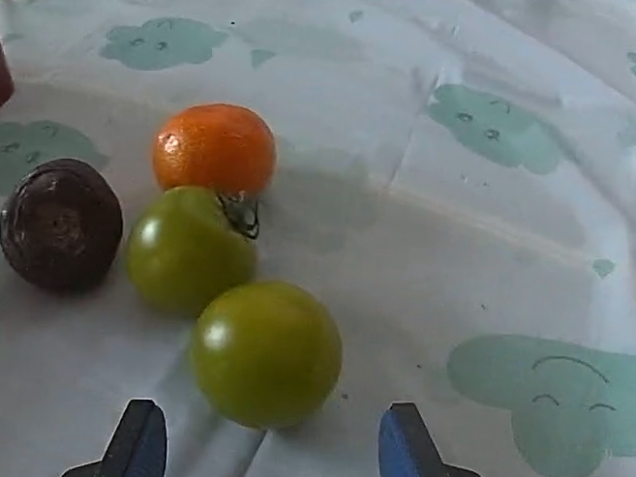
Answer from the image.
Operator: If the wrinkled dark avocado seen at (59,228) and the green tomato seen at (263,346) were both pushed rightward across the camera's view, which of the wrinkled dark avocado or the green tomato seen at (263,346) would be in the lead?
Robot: The green tomato
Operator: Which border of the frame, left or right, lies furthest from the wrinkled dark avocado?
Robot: Right
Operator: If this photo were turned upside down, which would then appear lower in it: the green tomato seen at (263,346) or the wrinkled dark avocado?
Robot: The wrinkled dark avocado
